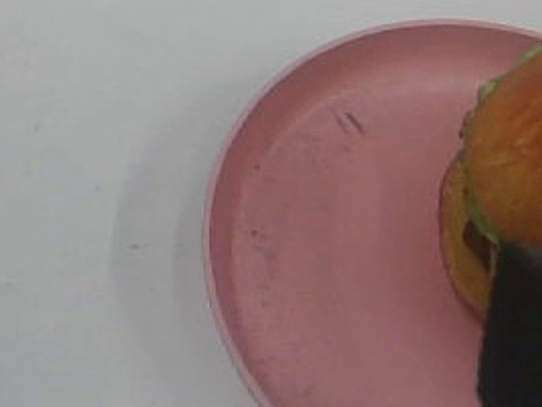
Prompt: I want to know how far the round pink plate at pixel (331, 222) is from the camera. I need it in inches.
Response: 16.1

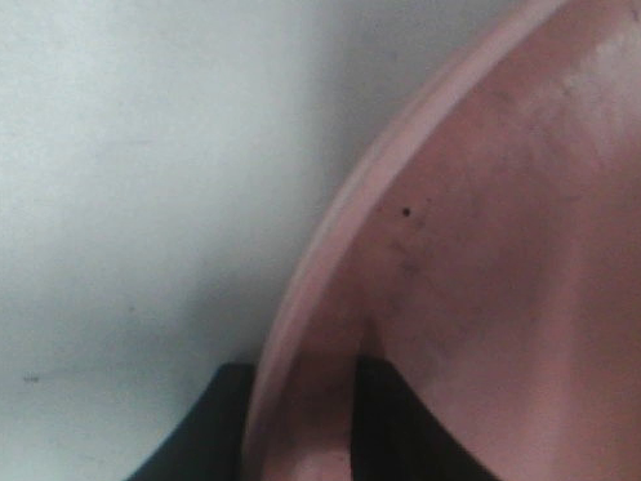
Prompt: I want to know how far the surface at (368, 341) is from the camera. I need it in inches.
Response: 4.5

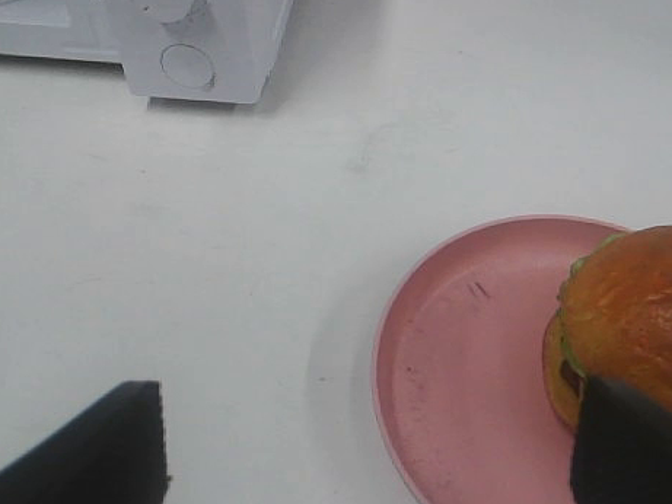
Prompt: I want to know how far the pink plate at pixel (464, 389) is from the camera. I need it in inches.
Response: 15.3

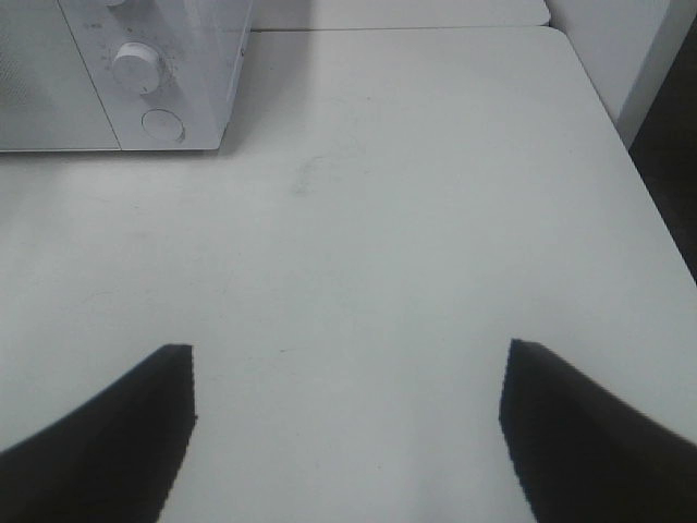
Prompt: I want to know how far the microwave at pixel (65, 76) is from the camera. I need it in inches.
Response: 18.3

